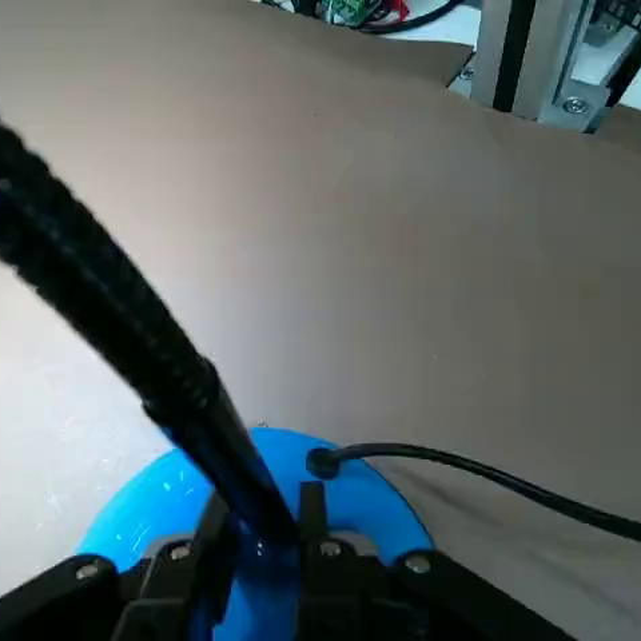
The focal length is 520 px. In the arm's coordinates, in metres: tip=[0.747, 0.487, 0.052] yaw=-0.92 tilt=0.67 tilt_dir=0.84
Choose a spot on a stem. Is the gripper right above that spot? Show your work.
Stem: at (92, 287)
Spot straight below the gripper: (273, 503)
Gap right in the picture ≈ 0.004 m
Gap up in the picture ≈ 0.000 m
Picture right, in the arm's axes = (cos(yaw), sin(yaw)) = (cos(-0.92), sin(-0.92)) = (0.606, -0.796)
Picture up, in the arm's axes = (-sin(yaw), cos(yaw)) = (0.796, 0.606)
Move = gap right · picture right + gap up · picture up = 0.004 · (0.606, -0.796) + 0.000 · (0.796, 0.606) = (0.002, -0.003) m
New position = tip + move = (0.747, 0.487) + (0.002, -0.003) = (0.749, 0.484) m
Distance to move = √(0.002² + (-0.003)²) = 0.004 m
Lined up (within 0.02 m)? 0.004 < 0.02, so yes
